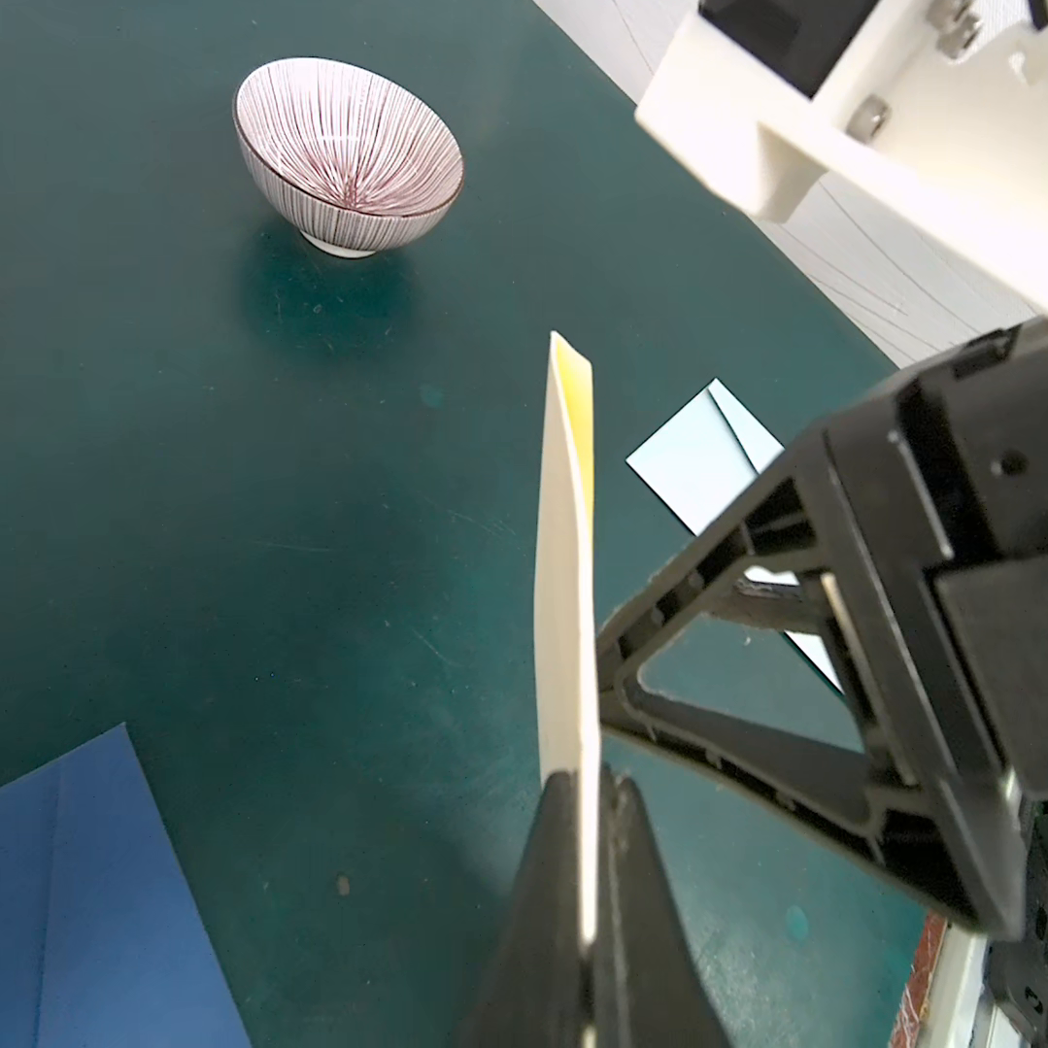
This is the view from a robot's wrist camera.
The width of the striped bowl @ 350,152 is 11 cm.
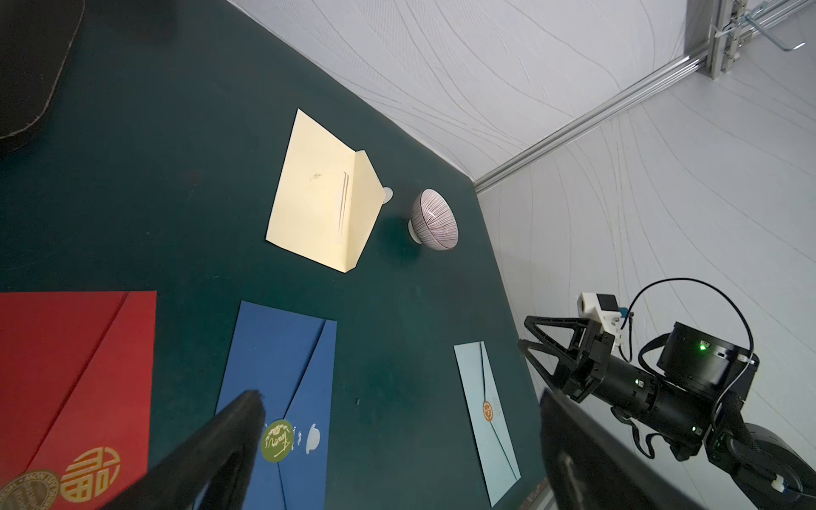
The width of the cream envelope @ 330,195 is 13 cm.
